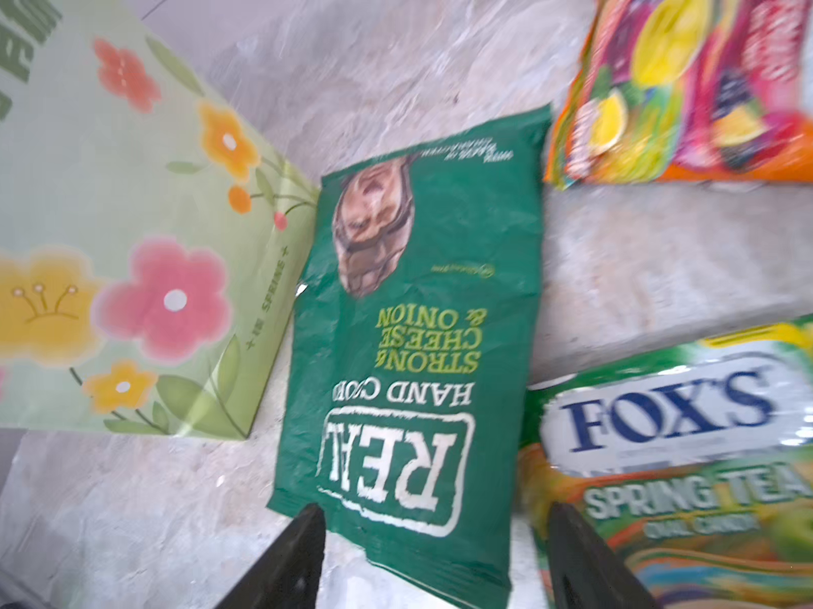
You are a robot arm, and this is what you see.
The Euclidean distance from the gripper fingertips to the dark green REAL crisp bag seen at column 417, row 303 is 13 cm.
The straight-line distance between the gripper tips and the Spring Tea packet seen at column 718, row 451 is 12 cm.
